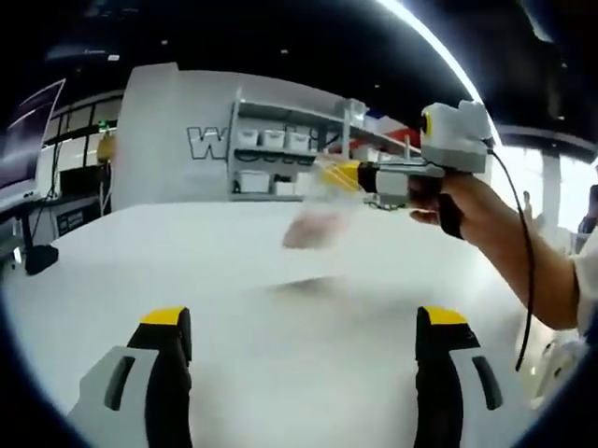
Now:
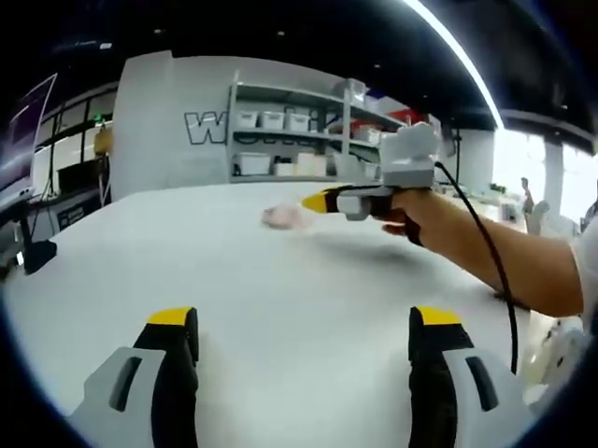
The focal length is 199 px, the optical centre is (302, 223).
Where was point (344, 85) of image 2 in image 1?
[344, 105]
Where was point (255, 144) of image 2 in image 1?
[255, 162]
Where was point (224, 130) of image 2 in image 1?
[226, 146]
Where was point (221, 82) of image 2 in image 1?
[224, 98]
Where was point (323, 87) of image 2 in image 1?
[324, 107]
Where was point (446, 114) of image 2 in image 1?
hidden
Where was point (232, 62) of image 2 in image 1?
[235, 78]
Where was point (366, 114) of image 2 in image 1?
[365, 134]
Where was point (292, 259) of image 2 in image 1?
[290, 277]
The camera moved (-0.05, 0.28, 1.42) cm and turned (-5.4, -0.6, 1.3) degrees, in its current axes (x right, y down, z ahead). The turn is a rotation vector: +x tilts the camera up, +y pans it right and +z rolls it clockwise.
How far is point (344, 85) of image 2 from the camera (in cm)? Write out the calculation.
Same point in image 1: (344, 105)
Lens distortion: too large to triangulate
Depth by eye ≈ 254.9 cm
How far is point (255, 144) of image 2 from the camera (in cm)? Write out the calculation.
Same point in image 1: (255, 162)
Lens distortion: too large to triangulate
Depth by eye ≈ 261.6 cm
